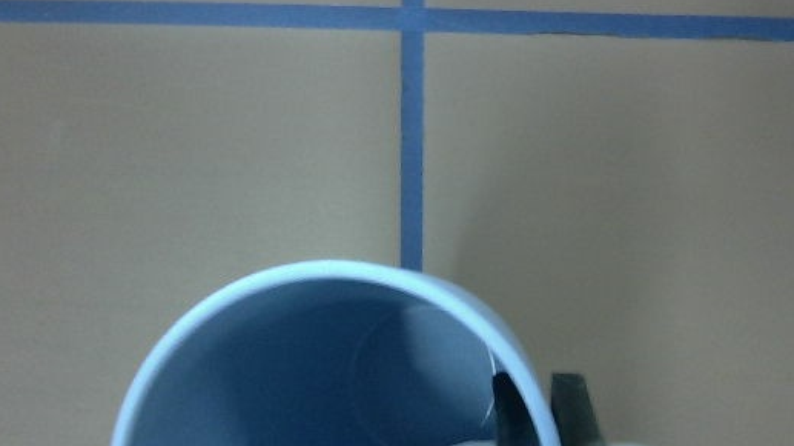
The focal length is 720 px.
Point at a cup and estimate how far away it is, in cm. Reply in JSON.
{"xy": [315, 372], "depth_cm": 22.6}
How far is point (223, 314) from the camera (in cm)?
15.3
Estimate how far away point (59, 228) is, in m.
0.318
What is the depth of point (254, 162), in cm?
31.3
